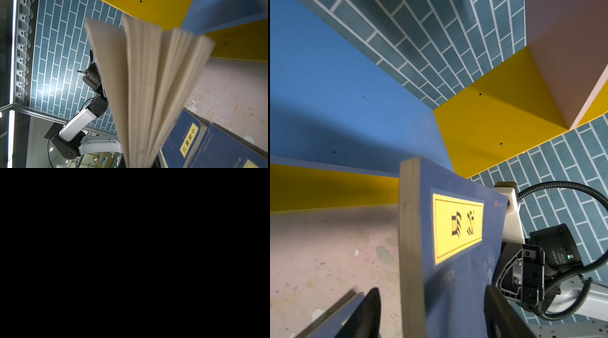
[request] What depth does the camera see the surface at (231, 44) at?
[reply] Around 9.9 inches
[request] depth of the surface at (215, 108)
[reply] Around 9.8 inches
[request] Is the surface at (57, 17) farther from the camera than the surface at (58, 140), or is it the other way around?
[reply] The surface at (57, 17)
